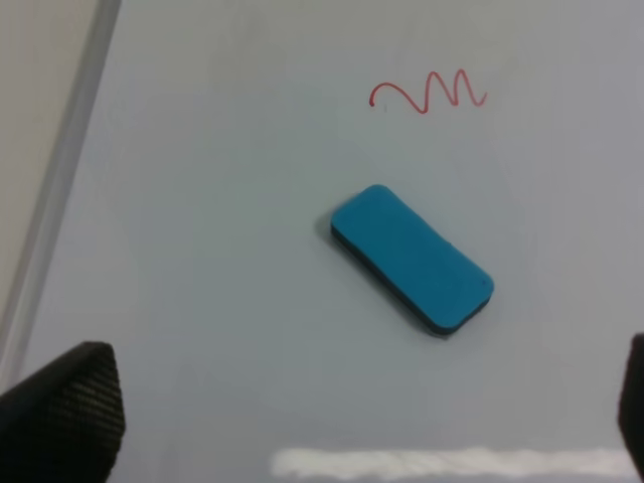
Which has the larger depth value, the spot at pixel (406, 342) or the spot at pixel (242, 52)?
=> the spot at pixel (242, 52)
